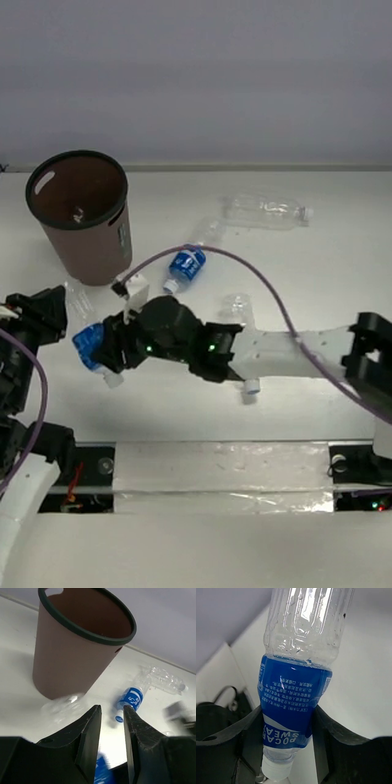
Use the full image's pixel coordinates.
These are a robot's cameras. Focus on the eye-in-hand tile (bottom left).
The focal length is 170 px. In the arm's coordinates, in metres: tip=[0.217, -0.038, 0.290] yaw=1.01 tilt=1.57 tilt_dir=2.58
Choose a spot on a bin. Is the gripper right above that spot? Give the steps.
Bin: pixel (64, 656)
Where the gripper would land: (51, 777)
Offset right in the image ≈ -0.045 m (measured parallel to the ground, though from here the point appears right of the landing spot)
Offset up in the image ≈ 0.167 m
Image right, in the arm's axes = (cos(yaw), sin(yaw)) = (cos(1.01), sin(1.01)) = (0.532, 0.847)
Image up, in the arm's axes = (-sin(yaw), cos(yaw)) = (-0.847, 0.532)
Move = offset right × image right + offset up × image up = -0.045 × (0.532, 0.847) + 0.167 × (-0.847, 0.532) = (-0.165, 0.051) m
New position = tip + move = (0.217, -0.038) + (-0.165, 0.051) = (0.052, 0.013) m
Length of the move = √((-0.165)² + 0.051²) = 0.173 m
Lined up (within 0.02 m)? 0.173 ≥ 0.02, so no
